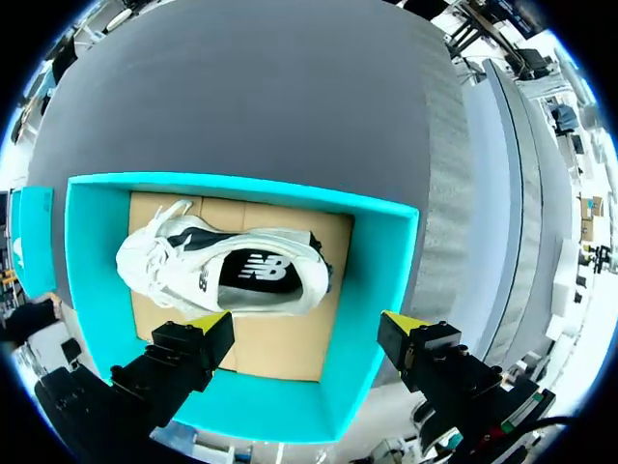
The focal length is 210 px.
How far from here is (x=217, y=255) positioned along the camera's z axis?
160 millimetres

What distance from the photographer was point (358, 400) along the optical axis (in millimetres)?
159

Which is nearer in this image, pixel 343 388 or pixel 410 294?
pixel 343 388

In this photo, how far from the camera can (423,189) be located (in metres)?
0.286

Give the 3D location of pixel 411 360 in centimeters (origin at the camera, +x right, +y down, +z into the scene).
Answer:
(4.5, 5.3, 6.8)

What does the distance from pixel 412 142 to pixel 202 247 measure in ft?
1.092

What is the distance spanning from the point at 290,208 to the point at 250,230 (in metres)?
0.059

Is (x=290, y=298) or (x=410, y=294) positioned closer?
(x=290, y=298)

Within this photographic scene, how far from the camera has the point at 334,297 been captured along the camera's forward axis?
0.283 metres

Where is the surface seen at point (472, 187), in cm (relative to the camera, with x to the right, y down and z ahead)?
(33.2, -10.0, 30.2)

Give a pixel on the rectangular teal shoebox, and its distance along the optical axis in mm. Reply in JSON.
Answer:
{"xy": [375, 290], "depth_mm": 183}

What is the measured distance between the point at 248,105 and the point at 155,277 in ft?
0.848

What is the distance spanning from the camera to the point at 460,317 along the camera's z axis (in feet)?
1.150

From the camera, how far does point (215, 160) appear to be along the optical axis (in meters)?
0.251

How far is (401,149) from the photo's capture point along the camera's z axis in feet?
0.906

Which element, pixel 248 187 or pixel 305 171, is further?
pixel 305 171

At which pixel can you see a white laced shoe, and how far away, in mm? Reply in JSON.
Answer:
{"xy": [160, 264], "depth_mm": 170}

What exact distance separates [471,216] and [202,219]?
18.45 inches

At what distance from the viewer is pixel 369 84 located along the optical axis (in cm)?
26.1
